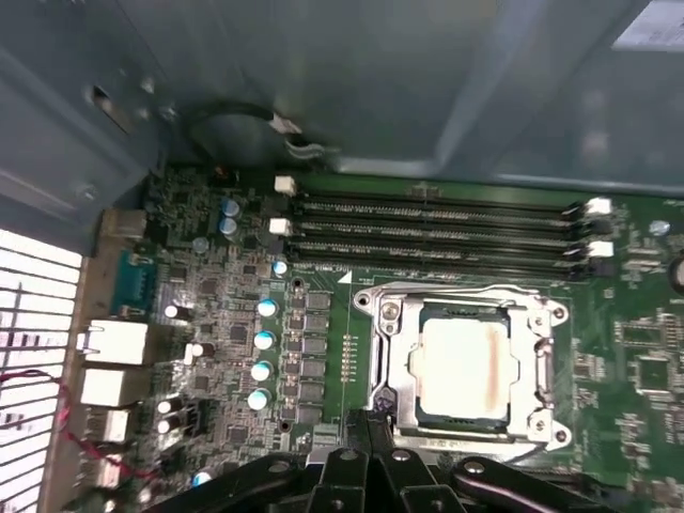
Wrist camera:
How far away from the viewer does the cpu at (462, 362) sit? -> About 0.193 m.
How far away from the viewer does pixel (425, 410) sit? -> About 0.189 m.
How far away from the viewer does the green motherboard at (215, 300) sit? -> About 0.206 m.
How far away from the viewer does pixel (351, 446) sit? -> About 0.124 m.
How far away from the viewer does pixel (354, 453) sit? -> About 0.111 m.
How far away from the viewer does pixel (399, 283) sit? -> About 0.207 m.
